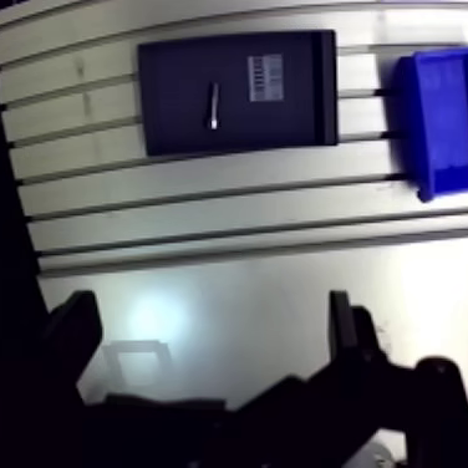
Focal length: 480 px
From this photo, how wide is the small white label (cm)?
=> 3.5 centimeters
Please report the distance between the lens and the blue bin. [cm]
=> 50.1 centimeters
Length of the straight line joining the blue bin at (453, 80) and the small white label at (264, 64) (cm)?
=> 21.4 centimeters
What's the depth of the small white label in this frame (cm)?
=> 48.6 centimeters
